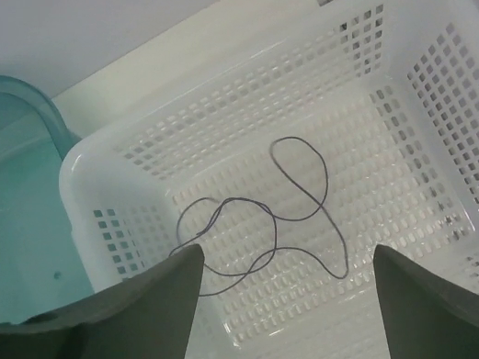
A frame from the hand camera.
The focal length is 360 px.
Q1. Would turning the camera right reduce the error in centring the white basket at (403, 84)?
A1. yes

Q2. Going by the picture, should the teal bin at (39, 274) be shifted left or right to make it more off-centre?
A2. left

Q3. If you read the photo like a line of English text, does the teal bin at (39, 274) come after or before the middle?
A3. before

